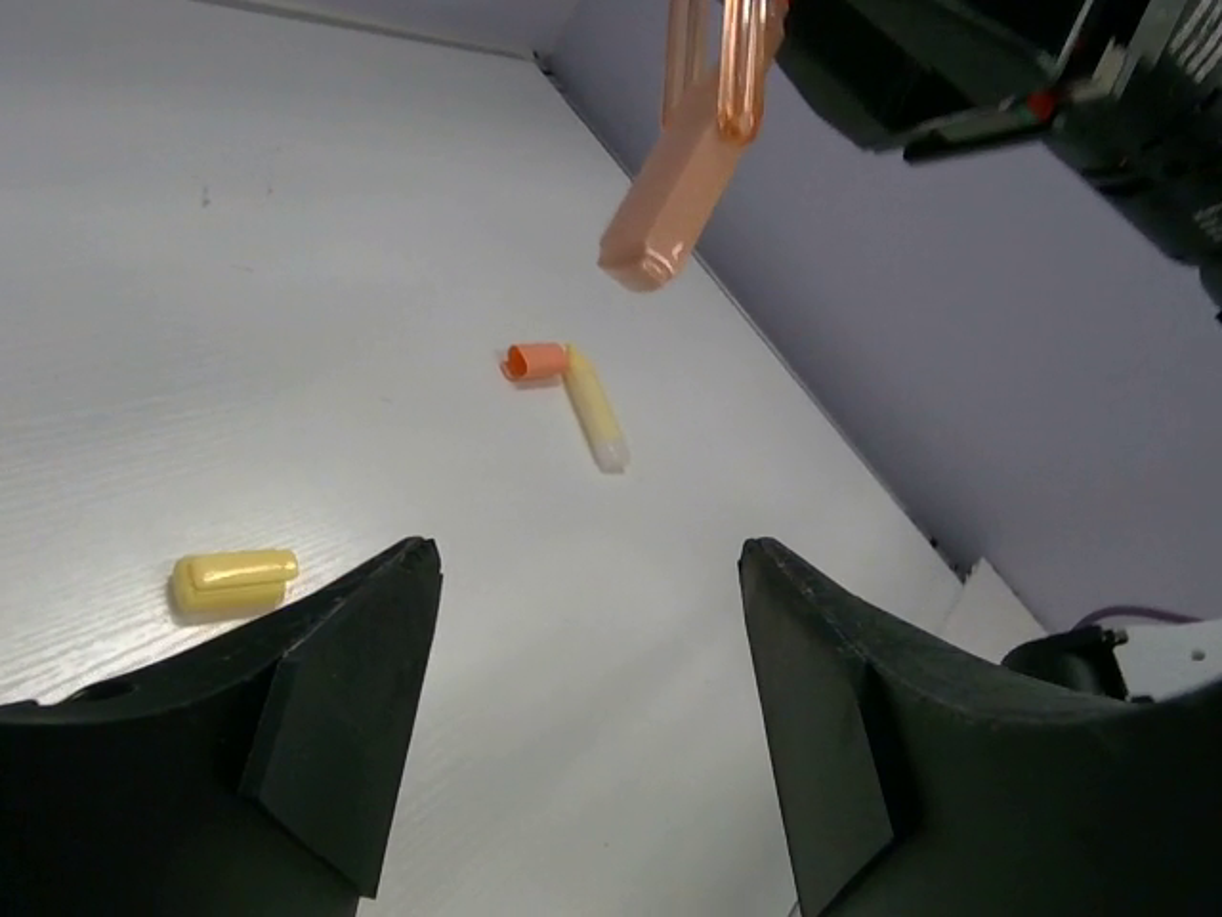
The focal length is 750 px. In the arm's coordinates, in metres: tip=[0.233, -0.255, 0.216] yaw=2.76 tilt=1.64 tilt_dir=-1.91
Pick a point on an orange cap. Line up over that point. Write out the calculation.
Orange cap: at (531, 362)
Spot straight below the gripper: (304, 836)
Offset right in the image ≈ 0.058 m
Offset up in the image ≈ 0.291 m
Image right, in the arm's axes = (cos(yaw), sin(yaw)) = (cos(2.76), sin(2.76)) = (-0.928, 0.372)
Image up, in the arm's axes = (-sin(yaw), cos(yaw)) = (-0.372, -0.928)
Move = offset right × image right + offset up × image up = 0.058 × (-0.928, 0.372) + 0.291 × (-0.372, -0.928) = (-0.162, -0.248) m
New position = tip + move = (0.233, -0.255) + (-0.162, -0.248) = (0.071, -0.503) m
Distance to move = √((-0.162)² + (-0.248)²) = 0.296 m
Lined up already (within 0.02 m)? 0.296 ≥ 0.02, so no
